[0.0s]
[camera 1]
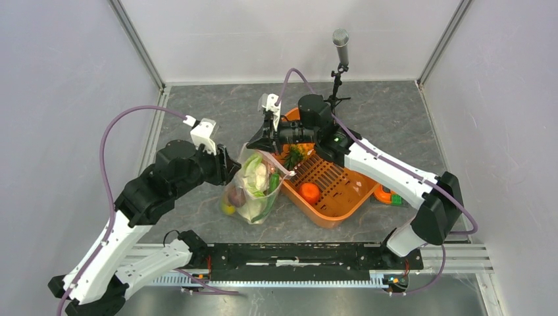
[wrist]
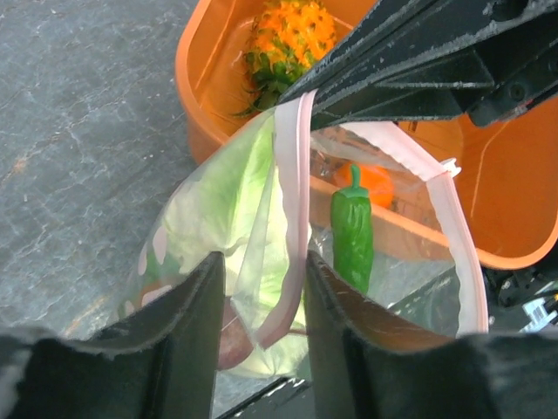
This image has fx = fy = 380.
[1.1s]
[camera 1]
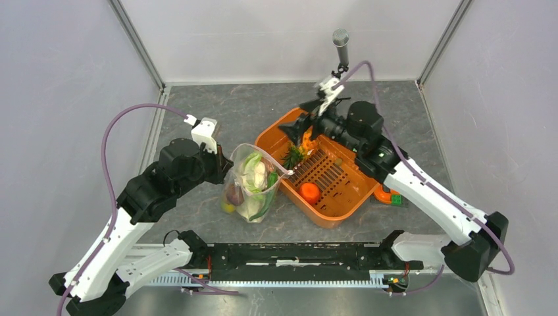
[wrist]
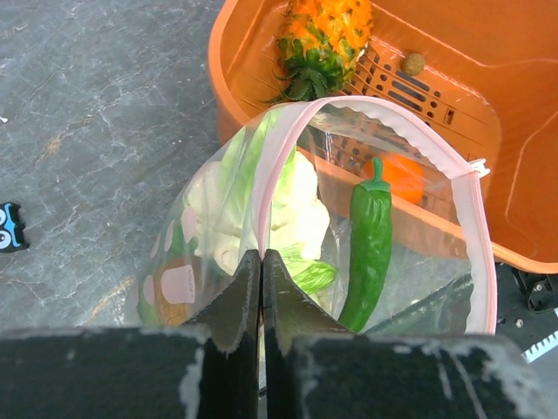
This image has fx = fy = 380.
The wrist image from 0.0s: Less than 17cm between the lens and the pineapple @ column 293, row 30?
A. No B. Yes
A.
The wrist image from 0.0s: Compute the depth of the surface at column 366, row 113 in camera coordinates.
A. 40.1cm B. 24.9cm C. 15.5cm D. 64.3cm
C.
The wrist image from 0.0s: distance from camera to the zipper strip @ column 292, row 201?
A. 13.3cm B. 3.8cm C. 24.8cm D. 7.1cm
A.
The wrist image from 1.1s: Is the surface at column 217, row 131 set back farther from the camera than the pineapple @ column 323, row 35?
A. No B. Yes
B.
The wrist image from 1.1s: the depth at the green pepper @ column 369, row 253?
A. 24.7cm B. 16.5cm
A.
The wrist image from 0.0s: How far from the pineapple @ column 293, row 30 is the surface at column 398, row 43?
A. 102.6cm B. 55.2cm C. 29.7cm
C.
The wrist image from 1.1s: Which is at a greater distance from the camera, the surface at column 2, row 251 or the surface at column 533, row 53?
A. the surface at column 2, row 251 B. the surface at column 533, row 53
B.
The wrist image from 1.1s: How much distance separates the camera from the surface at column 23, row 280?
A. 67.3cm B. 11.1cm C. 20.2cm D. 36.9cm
D.
